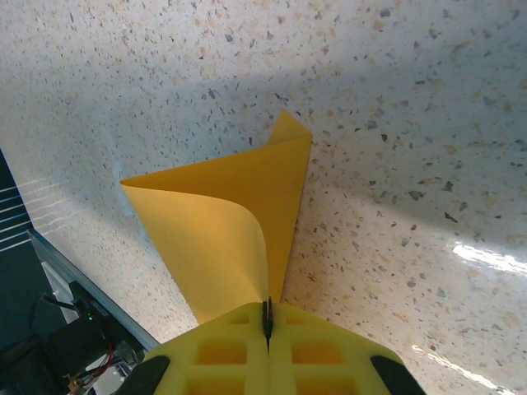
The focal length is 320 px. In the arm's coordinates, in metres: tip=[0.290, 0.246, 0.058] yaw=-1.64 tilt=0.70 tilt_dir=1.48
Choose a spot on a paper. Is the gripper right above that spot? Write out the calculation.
Paper: at (218, 217)
Spot straight below the gripper: (350, 245)
Gap right in the picture ≈ -0.035 m
Gap up in the picture ≈ 0.016 m
Picture right, in the arm's axes = (cos(yaw), sin(yaw)) = (cos(-1.64), sin(-1.64)) = (-0.069, -0.998)
Picture up, in the arm's axes = (-sin(yaw), cos(yaw)) = (0.998, -0.069)
Move = gap right × picture right + gap up × picture up = -0.035 × (-0.069, -0.998) + 0.016 × (0.998, -0.069) = (0.018, 0.034) m
Goal = tip + move = (0.290, 0.246) + (0.018, 0.034) = (0.308, 0.280) m
Length of the move = √(0.018² + 0.034²) = 0.038 m
Lined up (within 0.02 m)? 0.038 ≥ 0.02, so no
